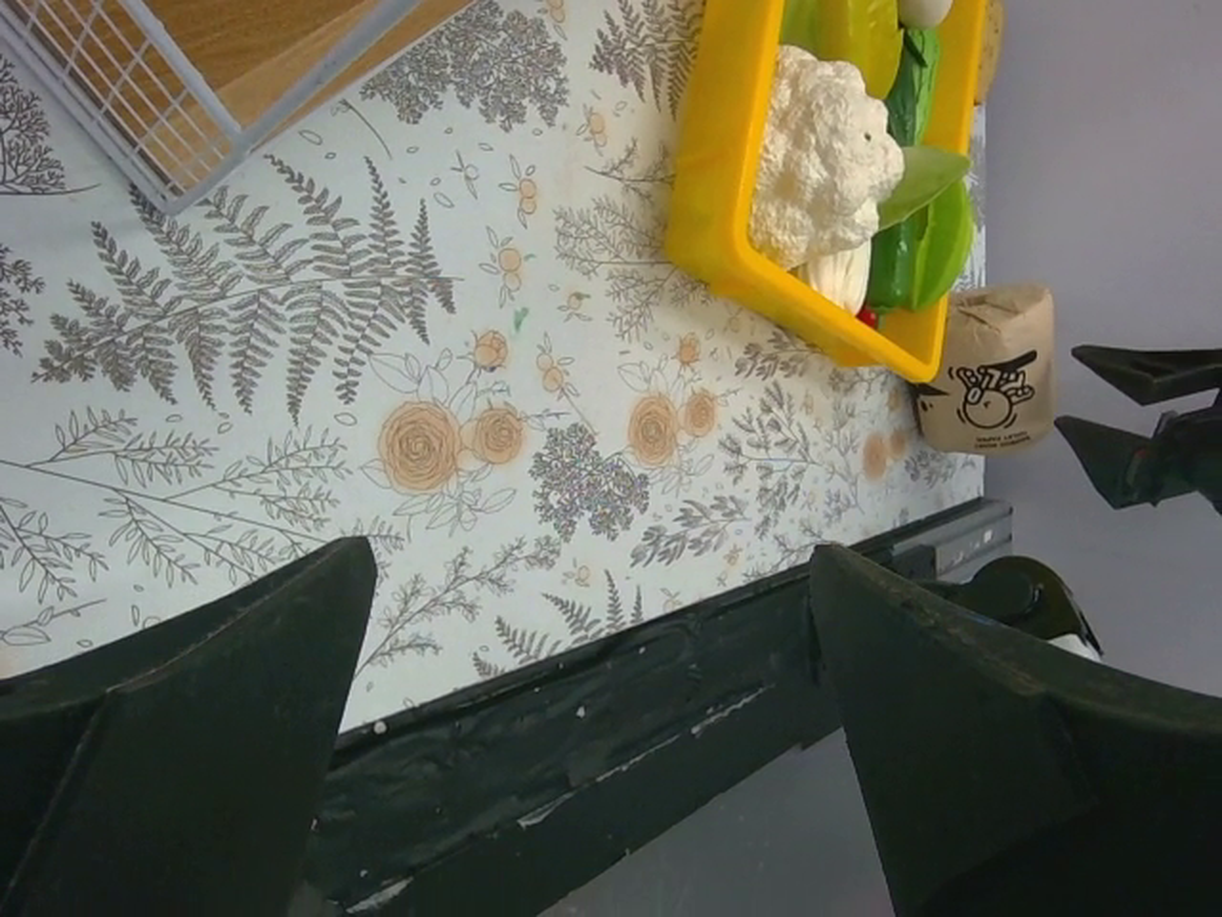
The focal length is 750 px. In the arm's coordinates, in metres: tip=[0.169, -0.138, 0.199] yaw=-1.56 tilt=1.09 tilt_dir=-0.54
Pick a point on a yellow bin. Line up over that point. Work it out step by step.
Yellow bin: at (736, 58)
Going straight down, the gripper lands at: (253, 504)
Offset right in the image ≈ 0.224 m
Offset up in the image ≈ 0.227 m
Image right, in the arm's axes = (cos(yaw), sin(yaw)) = (cos(-1.56), sin(-1.56)) = (0.011, -1.000)
Image up, in the arm's axes = (-sin(yaw), cos(yaw)) = (1.000, 0.011)
Move = offset right × image right + offset up × image up = 0.224 × (0.011, -1.000) + 0.227 × (1.000, 0.011) = (0.229, -0.222) m
New position = tip + move = (0.169, -0.138) + (0.229, -0.222) = (0.398, -0.360) m
Length of the move = √(0.229² + (-0.222)²) = 0.319 m
Lined up before moving (within 0.02 m)? 0.319 ≥ 0.02, so no
